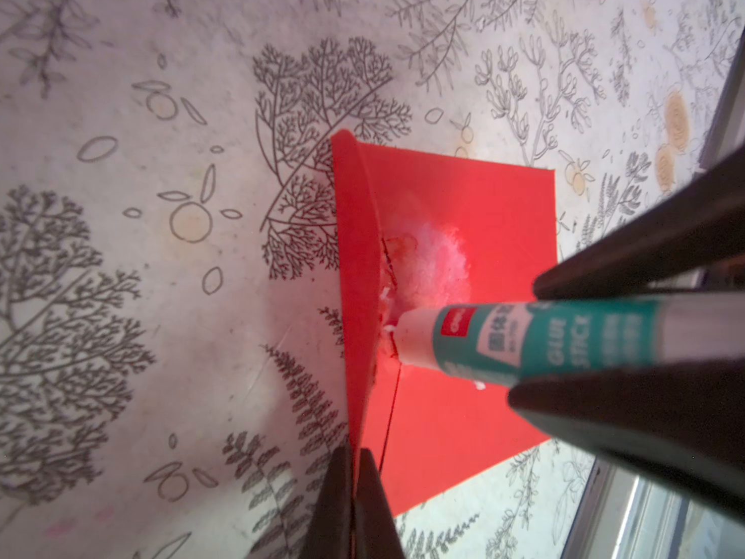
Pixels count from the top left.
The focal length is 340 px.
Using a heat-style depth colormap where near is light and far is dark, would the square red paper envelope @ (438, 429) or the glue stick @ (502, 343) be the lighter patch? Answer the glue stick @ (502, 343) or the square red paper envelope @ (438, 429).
the glue stick

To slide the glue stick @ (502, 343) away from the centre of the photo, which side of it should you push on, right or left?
left

